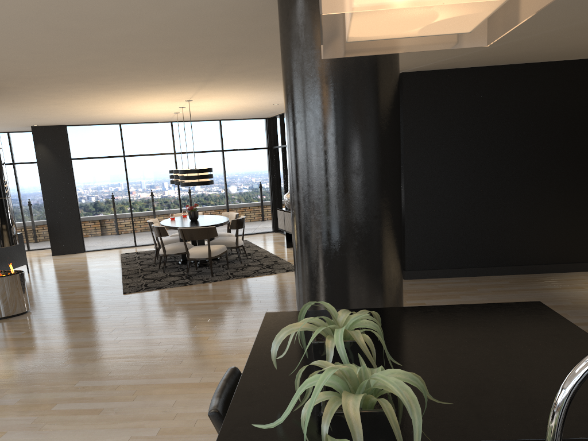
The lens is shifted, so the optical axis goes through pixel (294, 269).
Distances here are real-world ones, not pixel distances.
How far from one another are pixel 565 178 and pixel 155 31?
5426mm

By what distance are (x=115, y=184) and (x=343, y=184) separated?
937cm

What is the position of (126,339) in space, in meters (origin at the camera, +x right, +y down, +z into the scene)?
(-1.74, 0.74, 5.28)

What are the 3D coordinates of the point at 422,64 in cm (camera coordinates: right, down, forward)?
(153, -243, 603)

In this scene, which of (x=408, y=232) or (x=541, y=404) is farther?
(x=408, y=232)

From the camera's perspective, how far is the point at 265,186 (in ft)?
40.4

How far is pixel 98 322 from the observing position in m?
5.95

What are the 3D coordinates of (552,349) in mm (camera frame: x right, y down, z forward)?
(837, 262, 1639)

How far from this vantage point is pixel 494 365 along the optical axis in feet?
5.09

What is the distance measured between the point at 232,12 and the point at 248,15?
152mm

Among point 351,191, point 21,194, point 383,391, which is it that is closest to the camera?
point 383,391

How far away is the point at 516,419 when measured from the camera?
124 centimetres

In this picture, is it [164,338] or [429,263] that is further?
[429,263]

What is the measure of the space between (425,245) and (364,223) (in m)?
4.04

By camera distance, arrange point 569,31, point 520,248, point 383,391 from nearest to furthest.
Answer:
point 383,391, point 569,31, point 520,248

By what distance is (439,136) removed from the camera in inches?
261

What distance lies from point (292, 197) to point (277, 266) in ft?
17.1

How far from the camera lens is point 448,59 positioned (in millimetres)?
5801

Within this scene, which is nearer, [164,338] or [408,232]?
[164,338]

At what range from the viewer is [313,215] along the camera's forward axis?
10.1 ft

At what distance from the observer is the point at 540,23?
4.37 meters

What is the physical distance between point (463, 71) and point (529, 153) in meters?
1.37

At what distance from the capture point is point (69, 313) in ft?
21.0
